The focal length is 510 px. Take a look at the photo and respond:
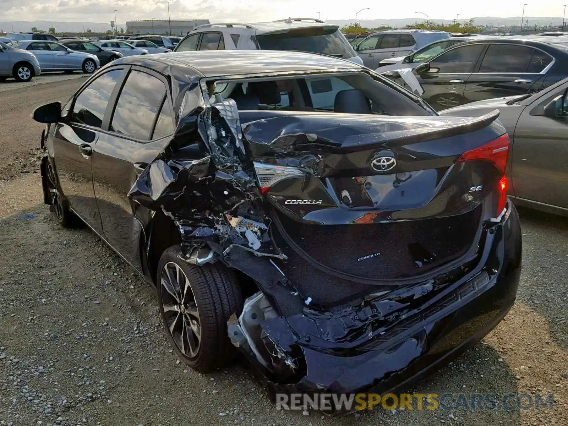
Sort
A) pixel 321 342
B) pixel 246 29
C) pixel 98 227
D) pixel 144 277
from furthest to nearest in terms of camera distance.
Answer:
pixel 246 29, pixel 98 227, pixel 144 277, pixel 321 342

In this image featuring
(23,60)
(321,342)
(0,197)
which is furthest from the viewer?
(23,60)

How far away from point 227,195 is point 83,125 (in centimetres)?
211

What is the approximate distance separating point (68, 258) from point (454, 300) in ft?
10.5

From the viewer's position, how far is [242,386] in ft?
8.79

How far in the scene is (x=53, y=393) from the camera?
8.71 ft

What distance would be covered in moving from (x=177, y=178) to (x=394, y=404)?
152 centimetres

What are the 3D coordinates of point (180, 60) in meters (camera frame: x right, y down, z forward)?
(-0.65, -0.96, 3.22)

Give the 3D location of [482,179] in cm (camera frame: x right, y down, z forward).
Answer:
(92, -15, 237)

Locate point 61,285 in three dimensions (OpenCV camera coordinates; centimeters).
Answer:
(-165, 54, 381)

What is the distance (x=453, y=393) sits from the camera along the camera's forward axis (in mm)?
2578

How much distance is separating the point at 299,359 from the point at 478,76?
685 cm

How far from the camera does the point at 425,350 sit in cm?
224

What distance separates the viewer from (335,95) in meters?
3.70

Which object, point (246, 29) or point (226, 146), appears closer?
point (226, 146)

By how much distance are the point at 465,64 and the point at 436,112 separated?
5.11 m

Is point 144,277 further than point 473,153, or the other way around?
point 144,277

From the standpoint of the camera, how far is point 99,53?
84.2ft

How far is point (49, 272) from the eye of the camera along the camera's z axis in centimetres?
404

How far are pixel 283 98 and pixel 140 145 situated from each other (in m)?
1.10

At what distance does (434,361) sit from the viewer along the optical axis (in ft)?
7.57

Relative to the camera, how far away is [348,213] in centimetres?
216

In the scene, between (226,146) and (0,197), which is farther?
(0,197)
